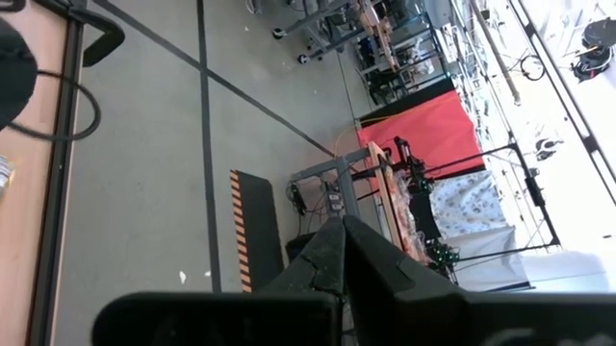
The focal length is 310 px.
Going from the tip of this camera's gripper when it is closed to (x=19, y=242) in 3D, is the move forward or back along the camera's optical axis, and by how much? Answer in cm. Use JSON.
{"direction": "forward", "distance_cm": 30.3}

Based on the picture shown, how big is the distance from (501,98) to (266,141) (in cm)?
309.2

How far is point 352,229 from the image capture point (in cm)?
9.2

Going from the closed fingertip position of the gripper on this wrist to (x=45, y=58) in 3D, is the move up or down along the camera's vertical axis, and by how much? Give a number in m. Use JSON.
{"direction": "up", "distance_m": 0.215}

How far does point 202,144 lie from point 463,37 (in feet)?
13.303

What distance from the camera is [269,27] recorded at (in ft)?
11.597

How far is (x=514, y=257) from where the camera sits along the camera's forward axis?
3191 millimetres

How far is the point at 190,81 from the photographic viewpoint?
2099 millimetres

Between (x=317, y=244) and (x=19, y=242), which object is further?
(x=19, y=242)

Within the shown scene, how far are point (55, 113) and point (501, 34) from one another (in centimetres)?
483.4

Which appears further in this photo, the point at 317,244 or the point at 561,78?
the point at 561,78

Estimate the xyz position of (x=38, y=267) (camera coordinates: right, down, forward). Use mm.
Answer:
(-369, 126, 420)

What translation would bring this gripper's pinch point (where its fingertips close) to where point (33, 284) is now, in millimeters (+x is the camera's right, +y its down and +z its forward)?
(-379, 127, 302)

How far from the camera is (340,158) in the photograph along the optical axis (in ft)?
8.917

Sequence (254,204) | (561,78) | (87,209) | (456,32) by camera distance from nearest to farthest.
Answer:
(87,209), (254,204), (561,78), (456,32)

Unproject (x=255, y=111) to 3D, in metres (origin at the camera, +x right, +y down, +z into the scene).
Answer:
(-0.464, -0.565, 2.716)

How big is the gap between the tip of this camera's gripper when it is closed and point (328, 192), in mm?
2792

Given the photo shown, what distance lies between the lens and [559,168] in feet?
11.036

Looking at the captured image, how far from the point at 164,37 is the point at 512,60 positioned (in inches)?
155.30

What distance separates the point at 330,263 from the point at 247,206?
221.2 centimetres

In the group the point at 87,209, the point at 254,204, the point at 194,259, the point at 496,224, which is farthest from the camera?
the point at 496,224

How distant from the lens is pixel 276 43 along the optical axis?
11.675 ft

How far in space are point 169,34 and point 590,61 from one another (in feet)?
12.889

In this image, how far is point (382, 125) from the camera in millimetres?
4846

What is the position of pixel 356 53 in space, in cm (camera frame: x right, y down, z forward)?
(100.5, -257.1, 650.8)

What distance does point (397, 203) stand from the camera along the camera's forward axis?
2.503 m

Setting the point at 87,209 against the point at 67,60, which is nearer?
the point at 67,60
